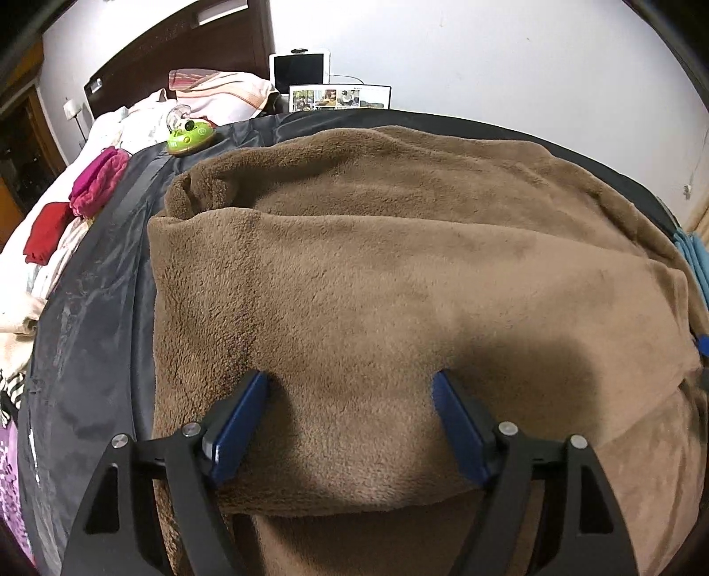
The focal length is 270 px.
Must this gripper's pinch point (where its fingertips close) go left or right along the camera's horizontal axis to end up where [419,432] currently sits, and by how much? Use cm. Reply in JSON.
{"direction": "right", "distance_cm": 2.7}

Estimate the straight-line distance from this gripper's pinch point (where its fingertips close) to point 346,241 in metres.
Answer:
0.065

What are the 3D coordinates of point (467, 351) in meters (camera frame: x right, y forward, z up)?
(0.049, 0.105, -0.020)

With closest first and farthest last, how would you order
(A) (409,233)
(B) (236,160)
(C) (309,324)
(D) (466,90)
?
(C) (309,324) < (A) (409,233) < (B) (236,160) < (D) (466,90)

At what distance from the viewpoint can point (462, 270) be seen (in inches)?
4.99

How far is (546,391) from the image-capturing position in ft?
0.308

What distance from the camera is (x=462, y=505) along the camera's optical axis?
85 millimetres

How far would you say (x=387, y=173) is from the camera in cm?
18.8

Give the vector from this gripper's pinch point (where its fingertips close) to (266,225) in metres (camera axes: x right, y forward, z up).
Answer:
(-0.043, 0.004, 0.075)

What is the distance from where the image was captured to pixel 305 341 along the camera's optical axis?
0.356 feet

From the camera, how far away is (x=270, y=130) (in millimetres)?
288

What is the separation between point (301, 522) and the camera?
8.6cm

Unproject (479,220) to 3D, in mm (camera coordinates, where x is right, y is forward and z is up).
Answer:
(91, 169, 57)

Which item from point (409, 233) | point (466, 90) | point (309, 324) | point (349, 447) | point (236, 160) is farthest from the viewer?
point (466, 90)

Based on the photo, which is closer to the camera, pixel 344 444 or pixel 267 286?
pixel 344 444

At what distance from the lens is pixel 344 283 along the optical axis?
0.122 m

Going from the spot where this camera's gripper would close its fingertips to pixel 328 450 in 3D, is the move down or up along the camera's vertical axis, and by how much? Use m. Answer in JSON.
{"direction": "down", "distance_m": 0.019}

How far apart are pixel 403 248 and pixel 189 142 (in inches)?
12.33

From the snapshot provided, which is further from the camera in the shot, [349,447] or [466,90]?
[466,90]

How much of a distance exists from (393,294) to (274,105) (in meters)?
0.940

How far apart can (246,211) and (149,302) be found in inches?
3.90

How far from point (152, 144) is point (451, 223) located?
47.42 inches

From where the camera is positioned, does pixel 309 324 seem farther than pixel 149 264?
No

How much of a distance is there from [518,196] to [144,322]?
29.9 cm

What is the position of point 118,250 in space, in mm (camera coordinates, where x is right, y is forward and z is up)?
(-217, 185, 49)

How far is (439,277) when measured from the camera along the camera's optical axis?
12.4 cm

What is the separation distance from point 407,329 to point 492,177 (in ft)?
0.568
